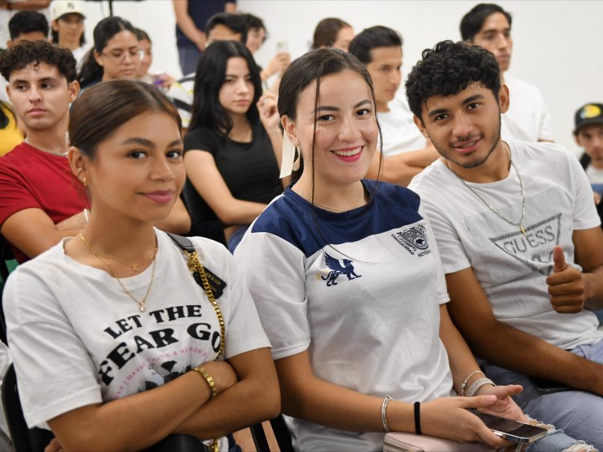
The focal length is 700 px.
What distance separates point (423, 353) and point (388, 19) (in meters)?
4.23

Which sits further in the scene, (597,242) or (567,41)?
(567,41)

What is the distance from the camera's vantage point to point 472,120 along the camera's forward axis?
1.93m

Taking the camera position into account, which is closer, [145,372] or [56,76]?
[145,372]

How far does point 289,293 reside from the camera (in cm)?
151

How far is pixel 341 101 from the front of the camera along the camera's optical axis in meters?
1.60

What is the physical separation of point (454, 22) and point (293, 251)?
3.95 m

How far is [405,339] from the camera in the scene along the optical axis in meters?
1.56

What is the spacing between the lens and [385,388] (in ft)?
5.00

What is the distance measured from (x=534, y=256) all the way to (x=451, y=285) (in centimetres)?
26

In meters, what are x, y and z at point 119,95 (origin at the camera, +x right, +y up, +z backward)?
(-0.35, 0.25, -1.33)

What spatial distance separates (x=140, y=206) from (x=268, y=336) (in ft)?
1.31

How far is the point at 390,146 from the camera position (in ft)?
10.2

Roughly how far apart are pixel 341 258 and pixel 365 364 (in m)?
0.24

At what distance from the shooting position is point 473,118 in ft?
6.33

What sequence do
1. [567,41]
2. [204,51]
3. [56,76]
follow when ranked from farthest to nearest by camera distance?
[567,41] → [204,51] → [56,76]

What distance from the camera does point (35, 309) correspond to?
1237 millimetres

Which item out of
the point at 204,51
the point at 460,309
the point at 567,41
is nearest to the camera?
the point at 460,309

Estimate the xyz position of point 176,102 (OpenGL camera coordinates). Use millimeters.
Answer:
(-605, 594, -3360)

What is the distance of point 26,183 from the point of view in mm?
2190

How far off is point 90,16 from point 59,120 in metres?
3.55

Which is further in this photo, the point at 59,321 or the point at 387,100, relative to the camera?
the point at 387,100

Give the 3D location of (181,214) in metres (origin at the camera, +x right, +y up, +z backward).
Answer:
(-0.41, 0.04, -2.40)
